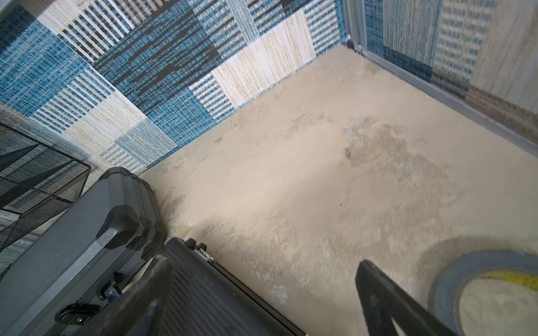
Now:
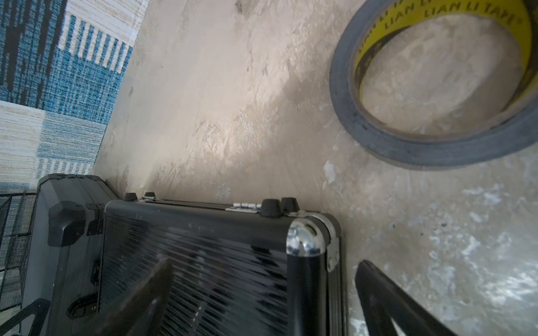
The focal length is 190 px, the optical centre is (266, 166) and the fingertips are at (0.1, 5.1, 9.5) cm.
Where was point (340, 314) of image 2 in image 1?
out of view
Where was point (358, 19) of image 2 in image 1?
[470, 260]
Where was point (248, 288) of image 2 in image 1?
out of view
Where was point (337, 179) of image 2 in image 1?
out of view
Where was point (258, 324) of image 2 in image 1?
out of view
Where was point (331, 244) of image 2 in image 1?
out of view
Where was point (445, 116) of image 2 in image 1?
out of view
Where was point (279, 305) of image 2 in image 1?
out of view
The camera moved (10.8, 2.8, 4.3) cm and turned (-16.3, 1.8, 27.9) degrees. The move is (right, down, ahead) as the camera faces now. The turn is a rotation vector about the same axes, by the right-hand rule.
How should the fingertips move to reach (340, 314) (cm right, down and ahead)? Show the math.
Same point in image 1: out of view, so can't triangulate
Depth by eye ≈ 12.5 cm
Right of the camera ≈ 4.9 cm
Down from the camera ≈ 9.2 cm
Offset = (right, down, depth) − fingertips = (4.9, 9.2, 12.5) − (0.1, 5.1, 9.5) = (4.8, 4.1, 3.0) cm
Is that point where the fingertips would close? no
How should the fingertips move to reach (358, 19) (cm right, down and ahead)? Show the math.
Same point in image 1: (470, 260)
Lens distortion: small
With the camera's turn undone = (470, 260) rotated by (16.3, -1.8, -27.9) degrees = (460, 104)
Shift in x = 460 − 358 = 102 px
Pixels from centre = 460 − 266 = 194 px
Depth = (focal length × move right − pixels from centre × move ahead) ÷ shift = (190 × 10.8 − 194 × 4.3) ÷ 102 = (2052 − 834.2) ÷ 102 = 1217.8 ÷ 102 = 11.9 cm
Right of the camera ≈ 5.9 cm
Down from the camera ≈ -8.6 cm
Offset = (right, down, depth) − fingertips = (5.9, -8.6, 11.9) − (0.1, 5.1, 9.5) = (5.8, -13.7, 2.4) cm
Is that point where the fingertips would close? no
